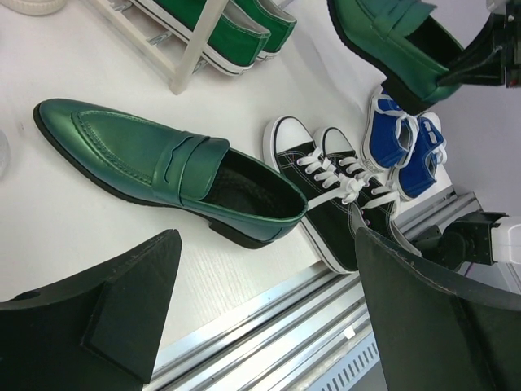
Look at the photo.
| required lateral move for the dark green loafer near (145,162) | left |
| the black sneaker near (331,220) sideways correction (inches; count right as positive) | 3.5 |
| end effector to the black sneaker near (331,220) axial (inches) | 7.0 |
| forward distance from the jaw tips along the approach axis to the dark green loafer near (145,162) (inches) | 6.0 |
